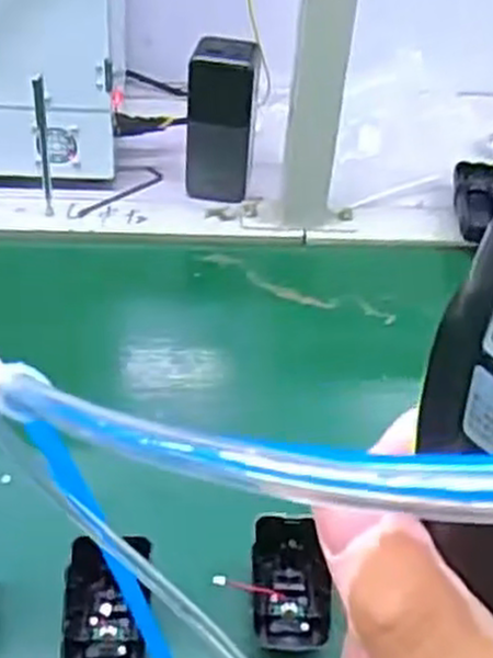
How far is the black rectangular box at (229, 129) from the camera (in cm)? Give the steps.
Opposite edges: (228, 37), (211, 201)
Physical span: about 14.0 cm
Span in pixels = sqrt((228 - 211)^2 + (201 - 37)^2) = 165 px
Focal length: about 840 px
Distance from the camera = focal length * physical span / span in pixels = 840 * 14.0 / 165 = 71.3 cm
